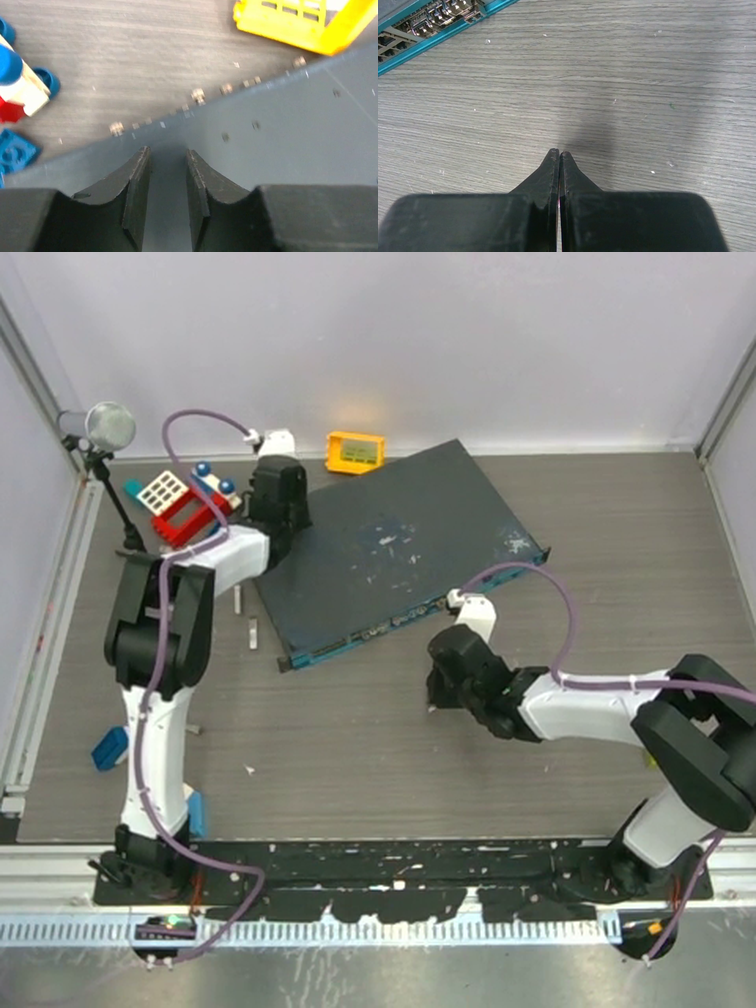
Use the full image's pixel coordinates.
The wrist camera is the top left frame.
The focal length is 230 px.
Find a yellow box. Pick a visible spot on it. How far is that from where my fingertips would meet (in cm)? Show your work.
Where the fingertips would meet: pixel (167, 153), depth ~ 14.9 cm
Yellow box: pixel (296, 19), depth ~ 21.7 cm
Forward = object depth - fingertip depth = 21.7 - 14.9 = 6.8 cm
Right of the fingertips ~ 12.3 cm
Down from the fingertips ~ -12.0 cm
Total distance = sqrt(forward**2 + right**2 + down**2) = sqrt(6.8**2 + 12.3**2 + (-12.0)**2) = 18.5 cm
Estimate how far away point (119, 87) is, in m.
0.203
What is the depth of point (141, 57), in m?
0.209
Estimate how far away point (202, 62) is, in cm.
21.1
